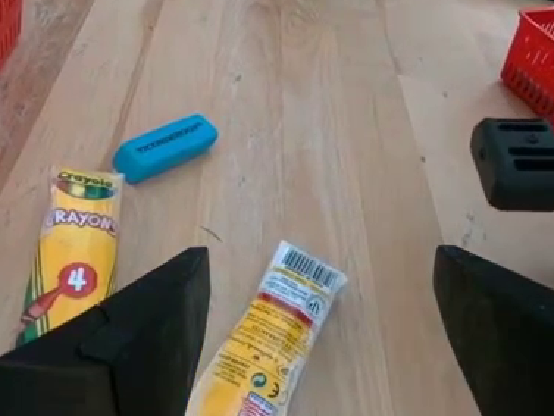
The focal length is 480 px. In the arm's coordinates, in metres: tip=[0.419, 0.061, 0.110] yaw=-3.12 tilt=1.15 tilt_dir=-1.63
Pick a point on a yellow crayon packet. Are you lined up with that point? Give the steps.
Yellow crayon packet: at (78, 247)
Going straight down, the gripper lands at: (259, 411)
Gap right in the picture ≈ -0.078 m
Gap up in the picture ≈ 0.056 m
Picture right, in the arm's axes = (cos(yaw), sin(yaw)) = (cos(-3.12), sin(-3.12)) = (-1.000, -0.022)
Picture up, in the arm's axes = (-sin(yaw), cos(yaw)) = (0.022, -1.000)
Move = gap right × picture right + gap up × picture up = -0.078 × (-1.000, -0.022) + 0.056 × (0.022, -1.000) = (0.079, -0.054) m
New position = tip + move = (0.419, 0.061) + (0.079, -0.054) = (0.498, 0.007) m
Length of the move = √(0.079² + (-0.054)²) = 0.096 m
Lined up (within 0.02 m)? 0.096 ≥ 0.02, so no
